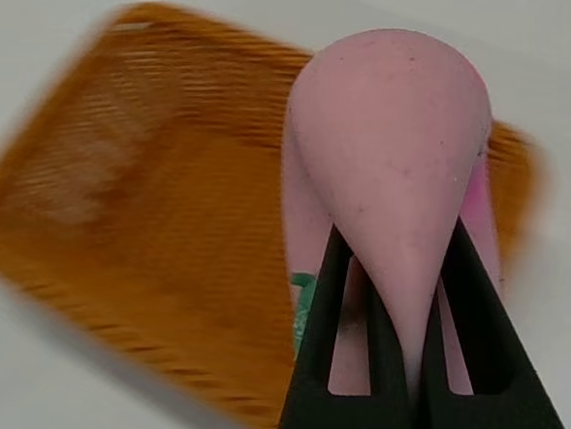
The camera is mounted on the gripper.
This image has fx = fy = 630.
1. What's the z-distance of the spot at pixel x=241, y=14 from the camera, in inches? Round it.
20 inches
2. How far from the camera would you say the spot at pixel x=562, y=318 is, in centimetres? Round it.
33 centimetres
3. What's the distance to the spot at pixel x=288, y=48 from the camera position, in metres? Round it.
0.37 metres
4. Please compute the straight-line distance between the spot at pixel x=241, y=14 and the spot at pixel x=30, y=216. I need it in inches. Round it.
9 inches
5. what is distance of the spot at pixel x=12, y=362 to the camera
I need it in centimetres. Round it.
40 centimetres
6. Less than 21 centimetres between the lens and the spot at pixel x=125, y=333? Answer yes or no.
no
